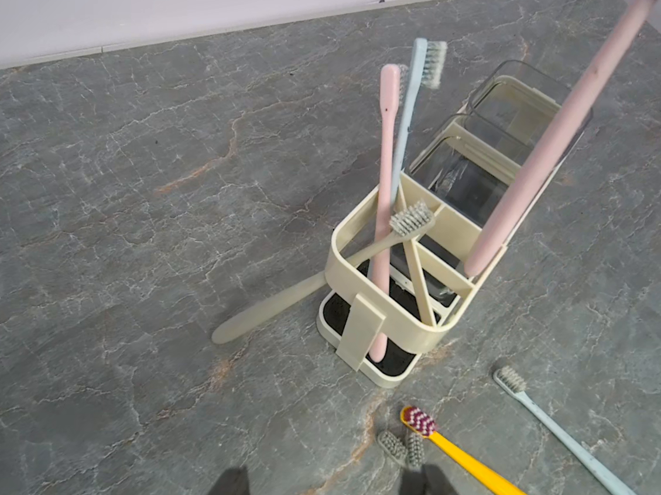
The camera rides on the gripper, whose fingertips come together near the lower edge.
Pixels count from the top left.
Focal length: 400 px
**Question:** In gripper-forward terms, how far away is the slim pink plastic toothbrush @ (390,73) from the tips? Use a full sentence.
**Answer:** The fingertips would draw level with the slim pink plastic toothbrush @ (390,73) after a forward move of 16.9 centimeters.

**Question:** Report the horizontal and vertical correction that brings the gripper in line with the slim pink plastic toothbrush @ (390,73). Use a full sentence.
**Answer:** Aiming the tool tip at the slim pink plastic toothbrush @ (390,73) without moving forward requires 3.6 centimeters right and 7.9 centimeters up.

